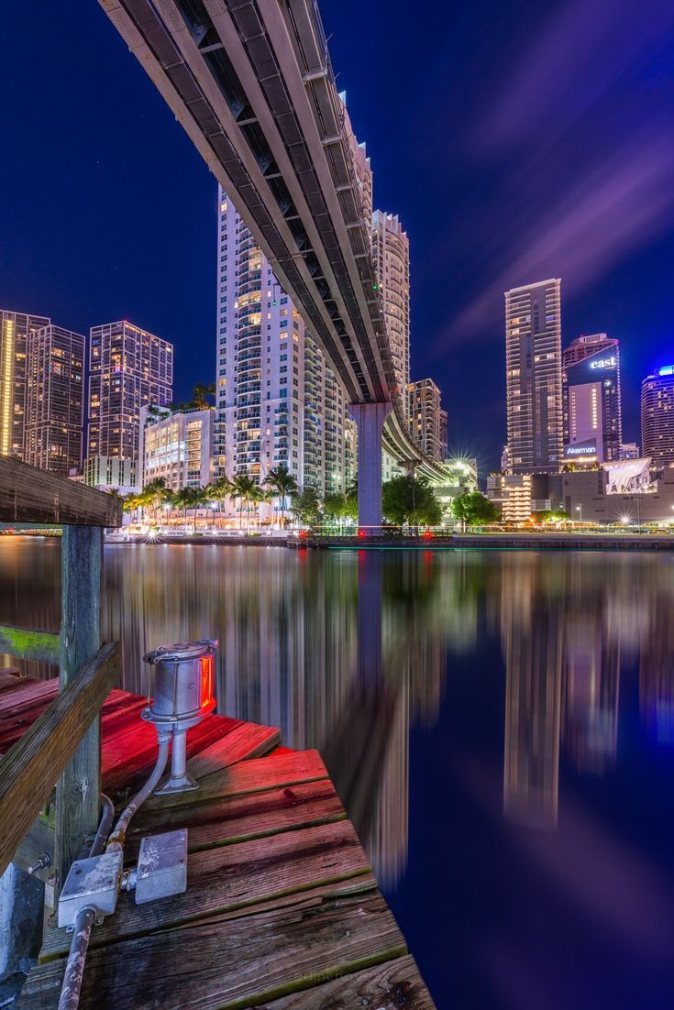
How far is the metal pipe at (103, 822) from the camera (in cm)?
264.1
